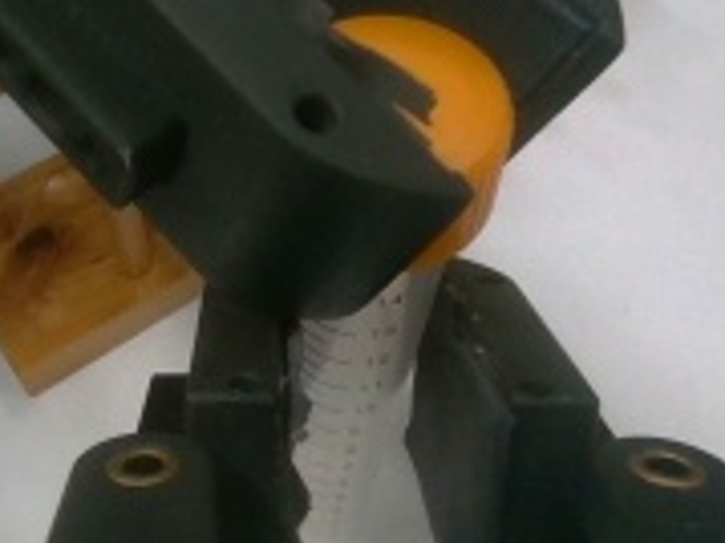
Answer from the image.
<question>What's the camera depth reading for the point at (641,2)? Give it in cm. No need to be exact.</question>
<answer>35</answer>
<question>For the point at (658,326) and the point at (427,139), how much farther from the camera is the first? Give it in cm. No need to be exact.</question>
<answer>18</answer>
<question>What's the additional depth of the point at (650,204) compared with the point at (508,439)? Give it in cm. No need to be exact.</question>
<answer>22</answer>
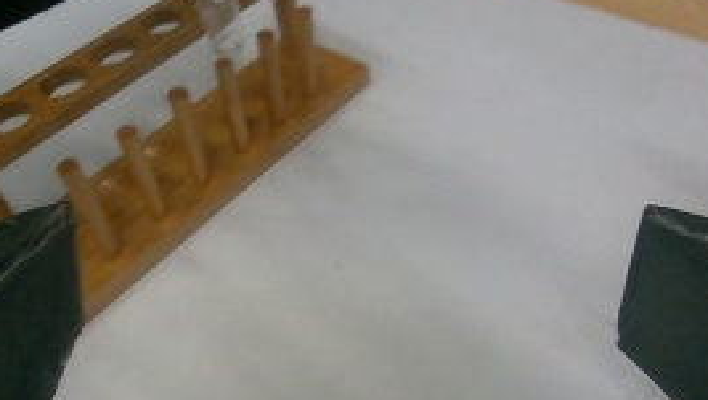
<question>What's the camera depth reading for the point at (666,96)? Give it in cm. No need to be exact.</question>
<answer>36</answer>
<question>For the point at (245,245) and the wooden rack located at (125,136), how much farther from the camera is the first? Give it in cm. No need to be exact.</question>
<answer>5</answer>
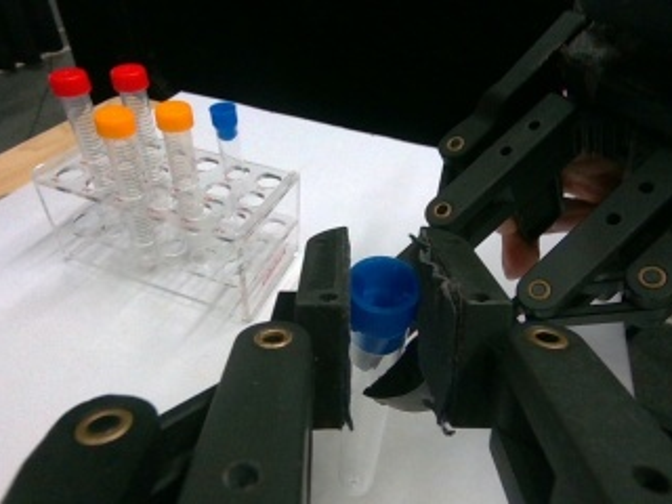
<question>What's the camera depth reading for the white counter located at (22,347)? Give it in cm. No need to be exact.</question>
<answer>28</answer>
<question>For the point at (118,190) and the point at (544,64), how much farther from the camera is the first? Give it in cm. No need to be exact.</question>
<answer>15</answer>
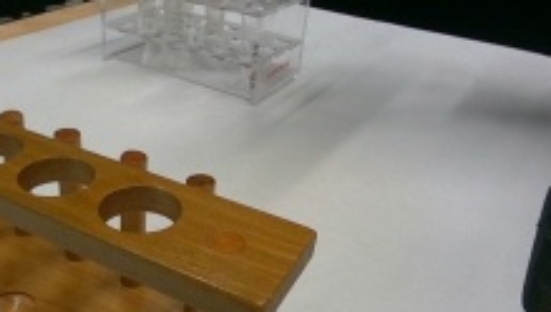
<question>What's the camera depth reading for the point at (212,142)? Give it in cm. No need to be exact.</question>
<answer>36</answer>
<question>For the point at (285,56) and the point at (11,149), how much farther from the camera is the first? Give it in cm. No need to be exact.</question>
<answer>27</answer>
